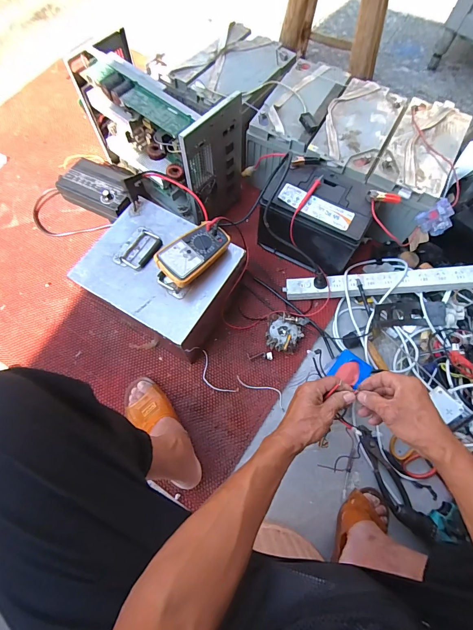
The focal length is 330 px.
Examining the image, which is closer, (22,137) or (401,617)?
(401,617)

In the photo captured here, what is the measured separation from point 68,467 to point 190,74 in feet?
3.319

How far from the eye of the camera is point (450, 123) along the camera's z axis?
84.3 cm

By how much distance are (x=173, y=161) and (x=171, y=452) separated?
721 millimetres

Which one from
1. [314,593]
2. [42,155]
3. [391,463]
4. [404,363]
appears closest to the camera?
[314,593]

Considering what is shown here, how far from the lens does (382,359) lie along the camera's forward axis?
0.824m

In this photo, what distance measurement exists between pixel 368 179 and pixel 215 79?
506 millimetres

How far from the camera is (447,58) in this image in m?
1.273

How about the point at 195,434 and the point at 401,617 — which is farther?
the point at 195,434

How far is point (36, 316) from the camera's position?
864 millimetres

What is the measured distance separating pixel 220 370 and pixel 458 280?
2.026 ft

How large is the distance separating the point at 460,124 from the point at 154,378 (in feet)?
3.319

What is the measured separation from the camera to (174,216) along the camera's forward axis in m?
0.781

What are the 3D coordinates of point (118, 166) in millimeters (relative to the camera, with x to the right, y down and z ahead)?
(-377, -473, 1042)

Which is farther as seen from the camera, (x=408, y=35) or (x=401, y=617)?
(x=408, y=35)

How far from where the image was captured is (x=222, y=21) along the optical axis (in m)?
1.015

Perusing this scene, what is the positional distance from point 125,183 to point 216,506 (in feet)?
2.263

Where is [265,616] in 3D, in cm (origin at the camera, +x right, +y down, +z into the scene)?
(2.9, 30.4, 32.9)

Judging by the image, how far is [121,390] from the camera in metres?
0.788

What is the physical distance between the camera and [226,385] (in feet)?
2.629

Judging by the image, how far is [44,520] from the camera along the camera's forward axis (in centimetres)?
30.7

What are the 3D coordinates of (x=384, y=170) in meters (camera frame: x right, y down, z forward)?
(0.357, -0.351, 0.791)

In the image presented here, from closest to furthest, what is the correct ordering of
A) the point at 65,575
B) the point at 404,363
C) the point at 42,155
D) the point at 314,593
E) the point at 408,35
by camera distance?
the point at 65,575, the point at 314,593, the point at 404,363, the point at 42,155, the point at 408,35
